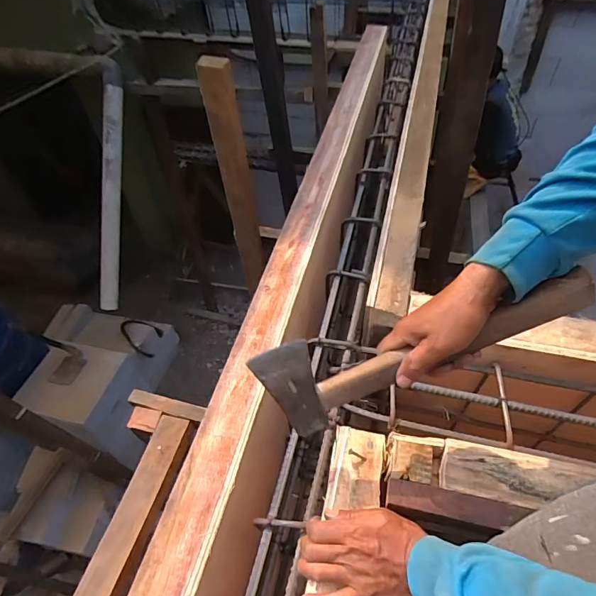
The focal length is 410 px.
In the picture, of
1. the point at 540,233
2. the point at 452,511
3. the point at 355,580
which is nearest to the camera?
the point at 540,233

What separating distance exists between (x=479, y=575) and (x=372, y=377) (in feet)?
0.642

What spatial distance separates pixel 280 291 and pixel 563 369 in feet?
1.485

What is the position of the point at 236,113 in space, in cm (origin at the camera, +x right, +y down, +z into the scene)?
(-15.1, -46.0, 109.3)

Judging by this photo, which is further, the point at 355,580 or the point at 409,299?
the point at 409,299

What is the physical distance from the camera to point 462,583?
12.43 inches

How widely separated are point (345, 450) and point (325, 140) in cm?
72.3

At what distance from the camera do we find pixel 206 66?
1001 mm

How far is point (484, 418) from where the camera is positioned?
0.741m

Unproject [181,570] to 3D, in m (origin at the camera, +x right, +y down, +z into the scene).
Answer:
(-0.123, 0.289, 0.415)

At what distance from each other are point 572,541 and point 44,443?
104.59 inches

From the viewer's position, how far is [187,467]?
1.605ft

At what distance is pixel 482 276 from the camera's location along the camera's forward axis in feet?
1.193

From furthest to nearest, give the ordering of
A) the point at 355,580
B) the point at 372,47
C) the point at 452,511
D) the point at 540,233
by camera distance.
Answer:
the point at 372,47
the point at 452,511
the point at 355,580
the point at 540,233

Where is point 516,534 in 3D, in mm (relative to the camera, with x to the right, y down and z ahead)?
(213, 230, 365)

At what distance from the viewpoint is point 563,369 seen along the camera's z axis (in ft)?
1.925

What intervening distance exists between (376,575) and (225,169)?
1.086m

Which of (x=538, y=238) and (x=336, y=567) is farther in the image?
(x=336, y=567)

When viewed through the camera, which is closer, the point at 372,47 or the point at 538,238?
the point at 538,238

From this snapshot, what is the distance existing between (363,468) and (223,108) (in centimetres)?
94.4

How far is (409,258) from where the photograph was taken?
2.309 ft

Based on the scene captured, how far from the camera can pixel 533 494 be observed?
43.1cm

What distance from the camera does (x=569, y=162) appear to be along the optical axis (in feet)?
1.154
